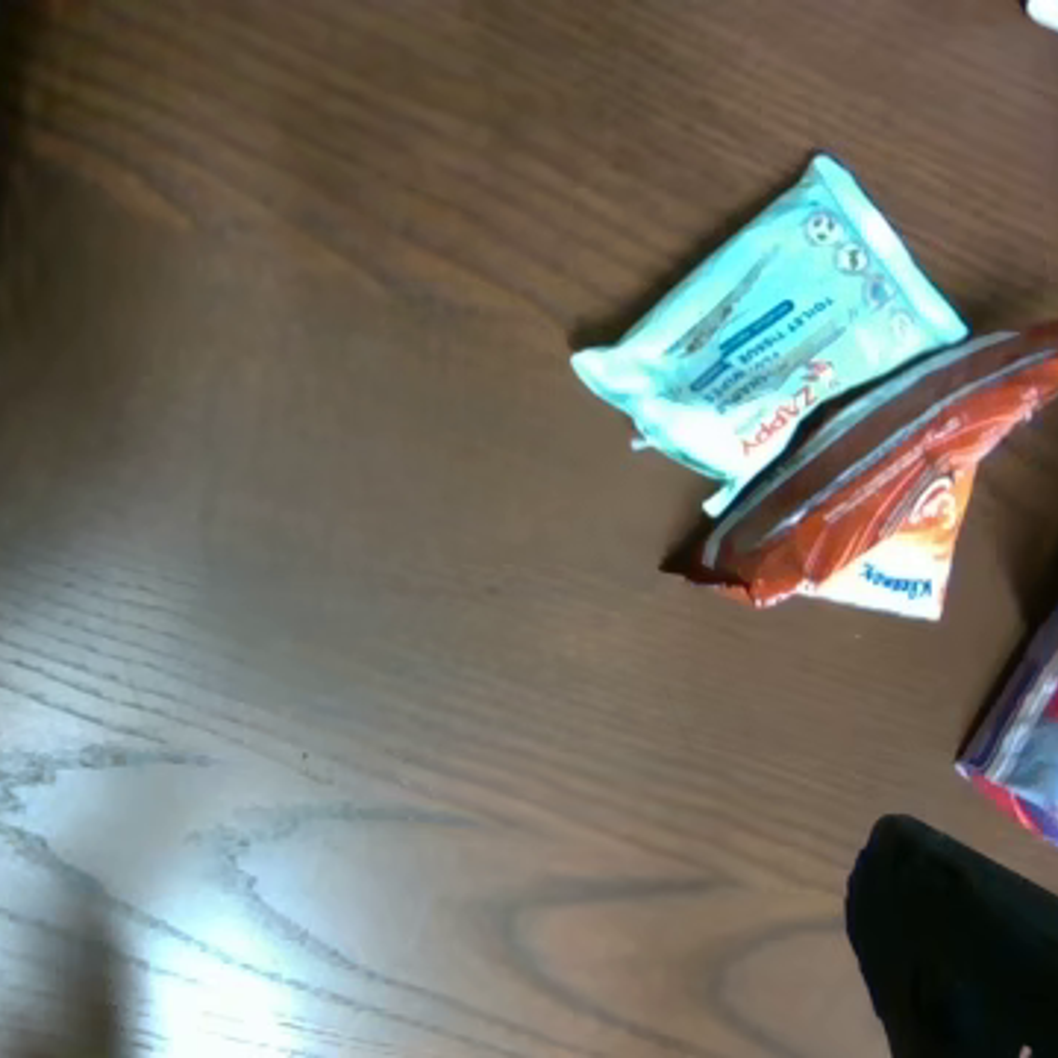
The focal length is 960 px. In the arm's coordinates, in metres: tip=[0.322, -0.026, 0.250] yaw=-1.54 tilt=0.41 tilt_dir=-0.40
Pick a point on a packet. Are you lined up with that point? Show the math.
Packet: pixel (806, 310)
Spot straight below the gripper: (263, 562)
Gap right in the image ≈ 0.190 m
Gap up in the image ≈ 0.092 m
Image right, in the arm's axes = (cos(yaw), sin(yaw)) = (cos(-1.54), sin(-1.54)) = (0.031, -1.000)
Image up, in the arm's axes = (-sin(yaw), cos(yaw)) = (1.000, 0.031)
Move = gap right × image right + gap up × image up = 0.190 × (0.031, -1.000) + 0.092 × (1.000, 0.031) = (0.098, -0.187) m
New position = tip + move = (0.322, -0.026) + (0.098, -0.187) = (0.420, -0.213) m
Length of the move = √(0.098² + (-0.187)²) = 0.211 m
Lined up (within 0.02 m)? 0.211 ≥ 0.02, so no
